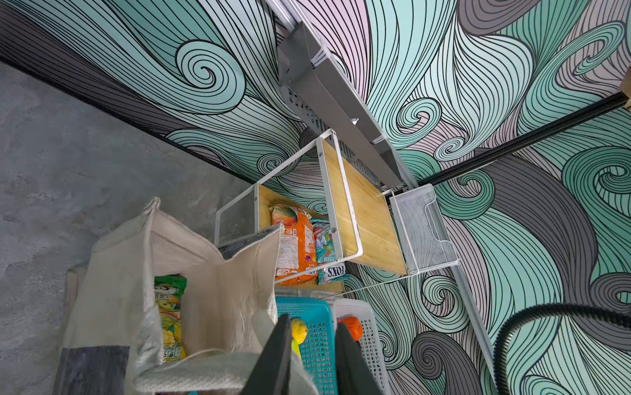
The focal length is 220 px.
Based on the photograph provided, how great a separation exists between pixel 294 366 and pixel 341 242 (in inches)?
9.36

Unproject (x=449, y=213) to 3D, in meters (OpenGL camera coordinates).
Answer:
(0.488, -0.057, -0.828)

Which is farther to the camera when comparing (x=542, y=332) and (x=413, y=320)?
(x=413, y=320)

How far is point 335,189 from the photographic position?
35.8cm

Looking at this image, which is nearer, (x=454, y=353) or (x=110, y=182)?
(x=110, y=182)

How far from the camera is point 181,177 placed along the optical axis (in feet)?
1.70

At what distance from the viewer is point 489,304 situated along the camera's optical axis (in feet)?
2.25

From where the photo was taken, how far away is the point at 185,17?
1.224ft

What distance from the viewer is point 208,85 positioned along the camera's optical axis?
47.1cm

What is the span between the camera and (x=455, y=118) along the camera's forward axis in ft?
2.13

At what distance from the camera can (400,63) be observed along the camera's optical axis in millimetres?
491

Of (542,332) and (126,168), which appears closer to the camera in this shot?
(126,168)

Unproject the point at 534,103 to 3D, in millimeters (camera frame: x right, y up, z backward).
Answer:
(603, 242, -642)

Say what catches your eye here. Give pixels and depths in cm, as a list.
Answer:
- yellow-green candy packet (170, 317): 32.8 cm

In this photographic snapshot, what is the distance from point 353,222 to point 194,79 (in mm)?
421

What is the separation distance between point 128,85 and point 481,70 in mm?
758

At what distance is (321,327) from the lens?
58.9 cm

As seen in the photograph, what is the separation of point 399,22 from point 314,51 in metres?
0.17
